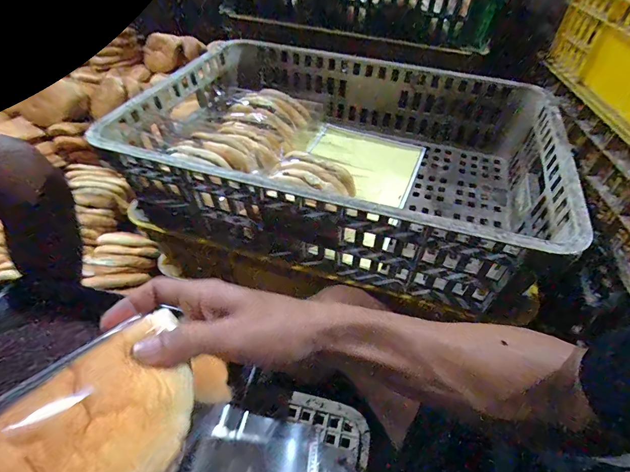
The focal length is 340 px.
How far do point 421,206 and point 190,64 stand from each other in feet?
1.529

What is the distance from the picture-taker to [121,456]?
0.545ft

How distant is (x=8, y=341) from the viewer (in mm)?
551

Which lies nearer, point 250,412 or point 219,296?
point 219,296

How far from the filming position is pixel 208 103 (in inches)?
25.10

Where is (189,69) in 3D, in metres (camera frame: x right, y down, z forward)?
(-0.212, -0.282, 0.599)

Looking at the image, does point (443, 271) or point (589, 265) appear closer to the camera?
point (443, 271)

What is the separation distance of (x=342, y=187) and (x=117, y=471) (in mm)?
421

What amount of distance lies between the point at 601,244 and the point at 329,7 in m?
0.686

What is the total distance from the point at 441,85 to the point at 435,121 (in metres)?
0.063

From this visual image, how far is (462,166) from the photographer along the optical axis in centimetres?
63.3

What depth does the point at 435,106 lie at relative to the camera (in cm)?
63.5

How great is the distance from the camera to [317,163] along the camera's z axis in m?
0.506

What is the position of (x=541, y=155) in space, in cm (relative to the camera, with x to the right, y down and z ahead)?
(33.7, -11.9, 49.2)

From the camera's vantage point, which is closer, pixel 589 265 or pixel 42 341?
pixel 589 265

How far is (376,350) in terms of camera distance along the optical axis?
24.1 centimetres

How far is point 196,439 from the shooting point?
1.270 ft

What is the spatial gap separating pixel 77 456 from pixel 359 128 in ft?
2.238

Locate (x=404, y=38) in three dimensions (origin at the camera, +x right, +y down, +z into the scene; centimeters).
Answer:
(19.3, -42.1, 73.2)

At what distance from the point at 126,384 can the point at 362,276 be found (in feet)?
1.017

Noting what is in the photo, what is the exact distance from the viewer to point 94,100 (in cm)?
110.1

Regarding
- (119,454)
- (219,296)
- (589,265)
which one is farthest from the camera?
(589,265)

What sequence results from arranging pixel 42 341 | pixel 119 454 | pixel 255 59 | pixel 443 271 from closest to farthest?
1. pixel 119 454
2. pixel 443 271
3. pixel 42 341
4. pixel 255 59
